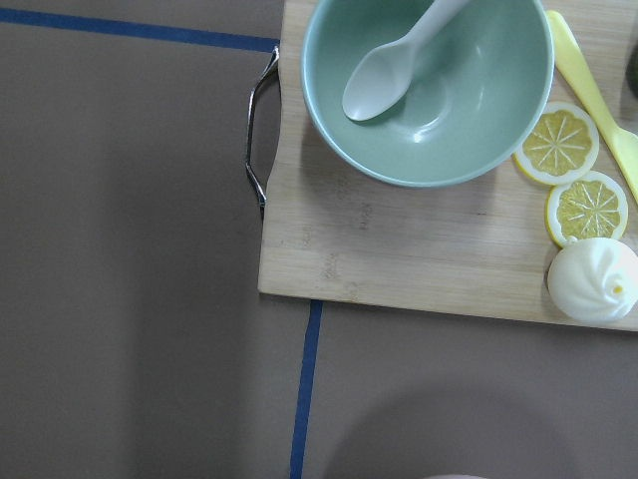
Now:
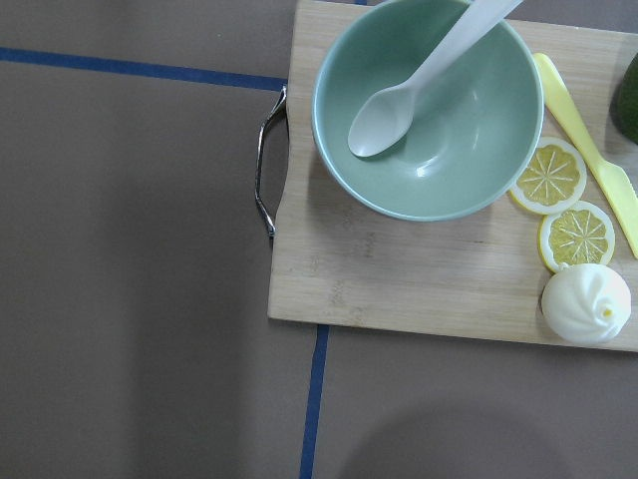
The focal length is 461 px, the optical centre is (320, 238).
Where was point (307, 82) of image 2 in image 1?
[300, 41]
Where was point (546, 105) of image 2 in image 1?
[557, 66]
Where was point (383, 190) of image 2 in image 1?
[379, 155]
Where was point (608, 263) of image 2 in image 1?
[620, 238]
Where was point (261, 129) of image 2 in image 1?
[252, 92]
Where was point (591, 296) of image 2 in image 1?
[601, 272]
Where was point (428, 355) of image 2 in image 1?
[426, 333]
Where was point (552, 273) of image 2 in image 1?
[560, 248]
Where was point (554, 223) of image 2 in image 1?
[563, 194]
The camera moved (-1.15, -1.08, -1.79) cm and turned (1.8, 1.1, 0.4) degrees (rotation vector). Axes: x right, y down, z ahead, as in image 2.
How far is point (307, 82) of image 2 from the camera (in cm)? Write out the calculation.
Match in image 1: (300, 41)
Lens distortion: small
Corrected for the turn = (300, 41) rotated by (-1.8, -1.1, -0.4) degrees = (290, 58)
Shift in y = 58 - 82 = -24 px
Pixels from centre = 58 - 238 = -180 px
Depth = (focal length * move down - pixels from centre * move ahead) / shift = (461 * (-1.08) - (-180) * (-1.79)) / (-24) = (-497.88 - 322.2) / (-24) = -820.08 / (-24) = 34.2 cm
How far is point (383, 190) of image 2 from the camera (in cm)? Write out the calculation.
Match in image 1: (379, 155)
Lens distortion: small
Corrected for the turn = (379, 155) rotated by (-1.8, -1.1, -0.4) degrees = (369, 170)
Shift in y = 170 - 190 = -20 px
Pixels from centre = 170 - 238 = -68 px
Depth = (focal length * move down - pixels from centre * move ahead) / shift = (461 * (-1.08) - (-68) * (-1.79)) / (-20) = (-497.88 - 121.72) / (-20) = -619.6 / (-20) = 31.0 cm
